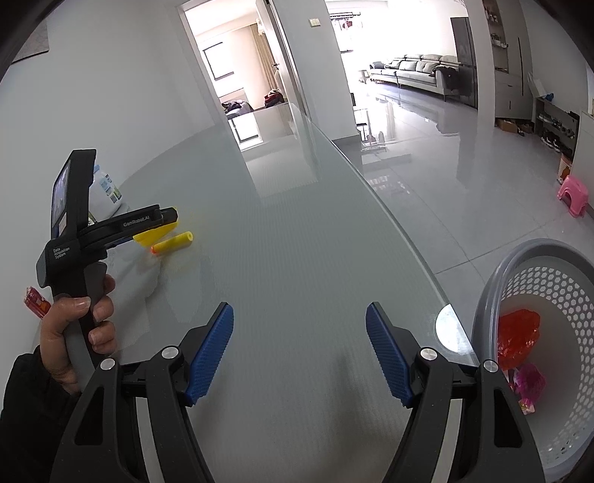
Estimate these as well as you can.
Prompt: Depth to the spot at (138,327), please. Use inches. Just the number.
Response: 7.6

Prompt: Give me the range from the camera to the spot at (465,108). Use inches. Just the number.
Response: 100.5

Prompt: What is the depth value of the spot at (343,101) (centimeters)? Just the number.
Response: 186.9

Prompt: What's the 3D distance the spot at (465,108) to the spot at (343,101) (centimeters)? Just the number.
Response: 256.9

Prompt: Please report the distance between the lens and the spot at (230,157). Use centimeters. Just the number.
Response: 47.1

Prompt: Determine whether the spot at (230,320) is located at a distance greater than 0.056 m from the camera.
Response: Yes.

